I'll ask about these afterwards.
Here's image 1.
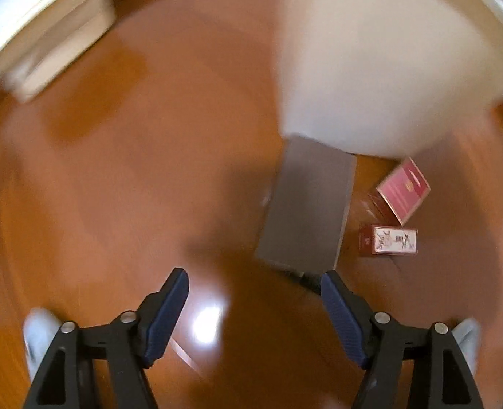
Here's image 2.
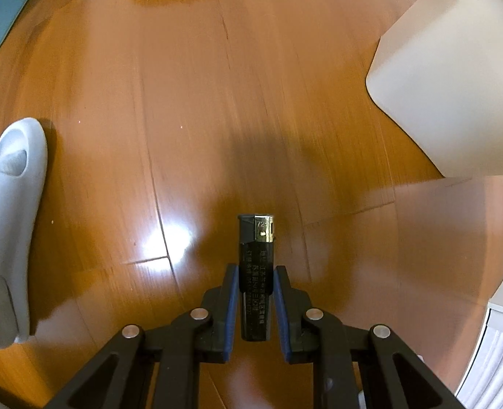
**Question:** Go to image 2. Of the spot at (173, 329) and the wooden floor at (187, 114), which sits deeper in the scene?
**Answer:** the wooden floor at (187, 114)

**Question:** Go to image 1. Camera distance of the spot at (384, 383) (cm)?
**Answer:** 4.2 centimetres

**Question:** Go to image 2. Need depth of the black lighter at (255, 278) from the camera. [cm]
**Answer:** 11.3 centimetres

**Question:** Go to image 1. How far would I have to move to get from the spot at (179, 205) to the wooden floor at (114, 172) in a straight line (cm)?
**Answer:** 9.4 centimetres

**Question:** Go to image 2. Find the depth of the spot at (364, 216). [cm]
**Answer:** 20.4 centimetres

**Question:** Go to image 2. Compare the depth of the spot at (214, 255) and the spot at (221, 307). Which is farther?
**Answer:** the spot at (214, 255)

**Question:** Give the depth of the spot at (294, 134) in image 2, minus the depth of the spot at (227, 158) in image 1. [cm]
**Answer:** -4.4 centimetres

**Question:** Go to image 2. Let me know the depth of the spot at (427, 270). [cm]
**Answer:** 22.5 centimetres

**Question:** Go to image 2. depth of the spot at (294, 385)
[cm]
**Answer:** 19.3 centimetres

